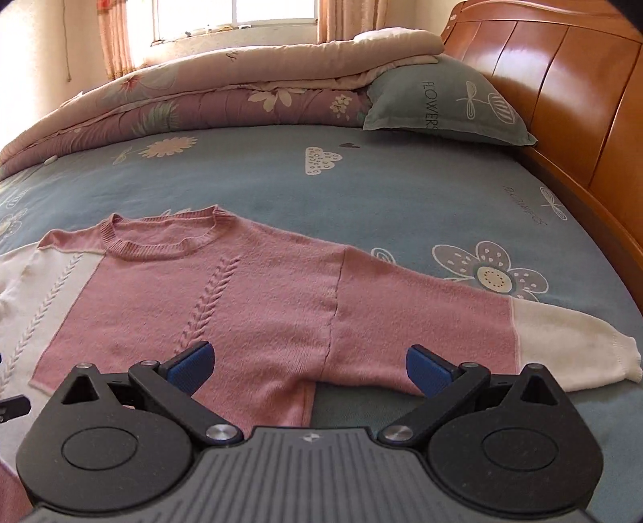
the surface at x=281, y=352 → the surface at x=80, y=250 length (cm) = 34.6
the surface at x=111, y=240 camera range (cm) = 35.2
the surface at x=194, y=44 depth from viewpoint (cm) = 169.6
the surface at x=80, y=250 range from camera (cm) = 34.0
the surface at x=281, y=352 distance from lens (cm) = 22.7
